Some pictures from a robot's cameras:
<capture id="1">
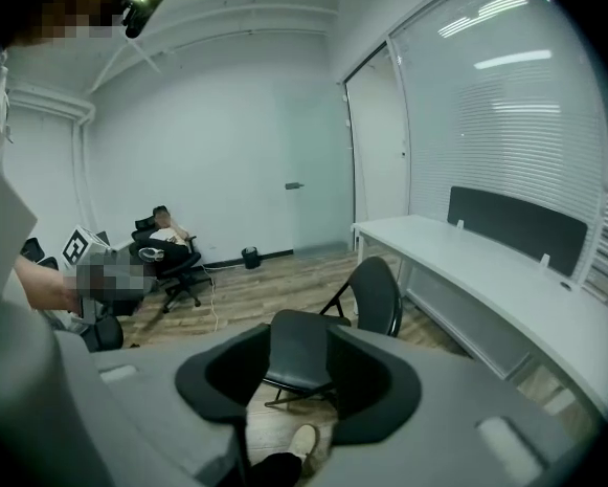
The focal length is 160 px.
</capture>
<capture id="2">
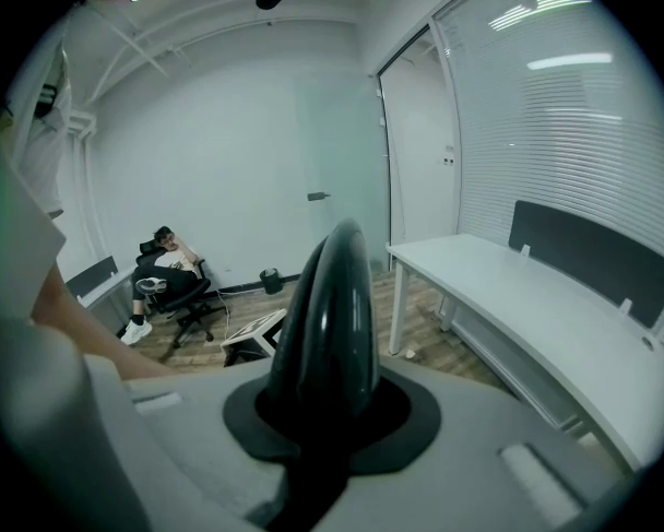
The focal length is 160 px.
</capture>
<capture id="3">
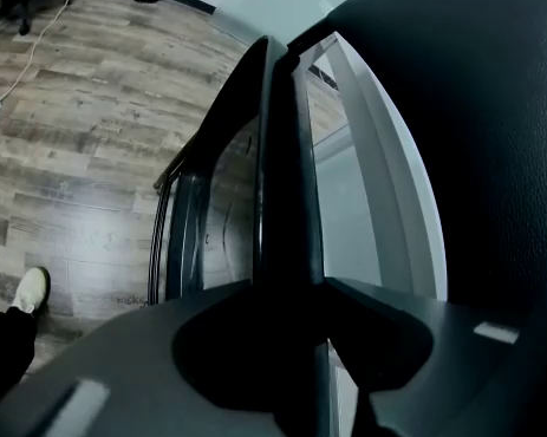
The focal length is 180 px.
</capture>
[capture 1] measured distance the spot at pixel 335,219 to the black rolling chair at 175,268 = 1.95 m
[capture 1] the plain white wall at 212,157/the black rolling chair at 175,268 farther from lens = the plain white wall
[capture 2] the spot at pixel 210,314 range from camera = 1.58 m
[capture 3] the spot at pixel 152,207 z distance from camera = 0.65 m
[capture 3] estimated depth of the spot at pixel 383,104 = 0.16 m
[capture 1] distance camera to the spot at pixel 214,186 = 1.75 m
